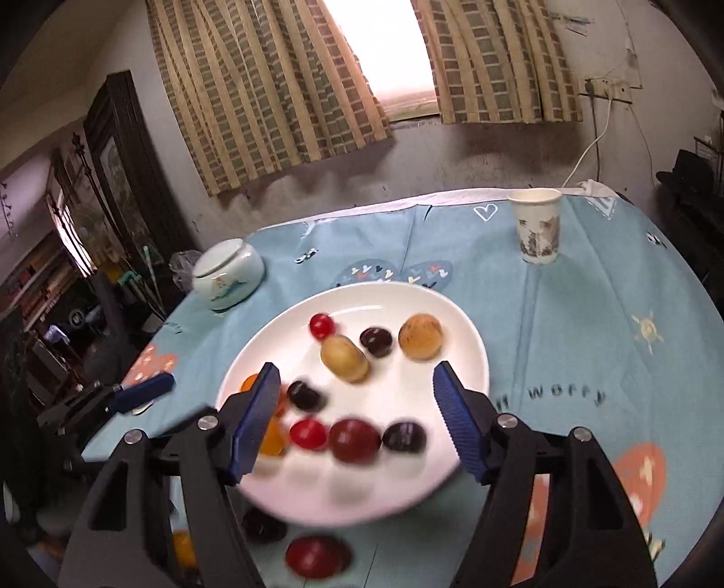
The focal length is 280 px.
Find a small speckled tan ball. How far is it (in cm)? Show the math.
Position in the image: (421, 334)
Edges: (420, 313), (420, 361)
Size in pixels = 361 − 313 = 48 px
Physical size ≈ 4.2 cm
Depth = focal length × physical size ÷ size in pixels = 280 × 4.2 ÷ 48 = 24.5 cm
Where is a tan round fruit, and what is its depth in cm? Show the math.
Position in the image: (340, 354)
Edges: (324, 339), (363, 378)
Size in pixels = √((363 − 324)² + (378 − 339)²) = 55 px
Physical size ≈ 5.1 cm
Depth = focal length × physical size ÷ size in pixels = 280 × 5.1 ÷ 55 = 26.0 cm
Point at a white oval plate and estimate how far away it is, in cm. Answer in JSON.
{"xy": [302, 486], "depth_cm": 18.0}
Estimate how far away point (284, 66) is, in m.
0.633
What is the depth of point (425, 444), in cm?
17.1
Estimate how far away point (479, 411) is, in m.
0.080
